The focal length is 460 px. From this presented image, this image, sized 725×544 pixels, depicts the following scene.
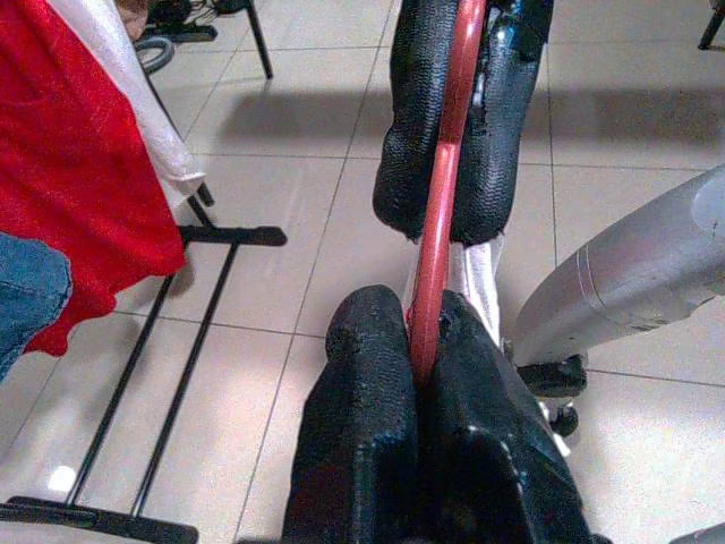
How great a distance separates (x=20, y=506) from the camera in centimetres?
83.8

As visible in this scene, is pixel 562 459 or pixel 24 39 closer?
pixel 562 459

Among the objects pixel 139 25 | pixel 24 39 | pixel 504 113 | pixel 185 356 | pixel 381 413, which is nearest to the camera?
pixel 381 413

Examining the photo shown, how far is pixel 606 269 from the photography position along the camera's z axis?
394 mm

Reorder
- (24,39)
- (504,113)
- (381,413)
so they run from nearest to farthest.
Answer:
(381,413), (504,113), (24,39)

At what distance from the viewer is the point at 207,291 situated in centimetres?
106.2

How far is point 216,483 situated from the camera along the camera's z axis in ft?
2.745

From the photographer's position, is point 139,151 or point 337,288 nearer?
point 139,151

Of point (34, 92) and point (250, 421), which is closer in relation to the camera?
point (34, 92)

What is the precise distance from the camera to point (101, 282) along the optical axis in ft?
2.607

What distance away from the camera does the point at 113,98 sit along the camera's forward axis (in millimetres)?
628

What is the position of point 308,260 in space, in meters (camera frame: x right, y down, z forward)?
(-0.134, -0.037, 1.067)

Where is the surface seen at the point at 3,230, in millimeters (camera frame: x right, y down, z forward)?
(-497, -63, 626)

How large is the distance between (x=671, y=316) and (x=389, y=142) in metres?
0.382

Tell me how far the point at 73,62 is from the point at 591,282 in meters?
0.653

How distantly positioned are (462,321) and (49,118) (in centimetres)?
70.5

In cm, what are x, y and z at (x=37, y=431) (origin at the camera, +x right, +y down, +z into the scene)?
(-67.8, 31.8, 94.4)

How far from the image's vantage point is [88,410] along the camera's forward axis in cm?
95.0

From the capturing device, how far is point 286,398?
35.57 inches

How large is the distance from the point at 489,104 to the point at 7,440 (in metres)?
1.200

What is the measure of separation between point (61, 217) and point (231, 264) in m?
0.431

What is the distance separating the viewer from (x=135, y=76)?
2.393ft

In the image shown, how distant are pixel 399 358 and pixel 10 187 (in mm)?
746
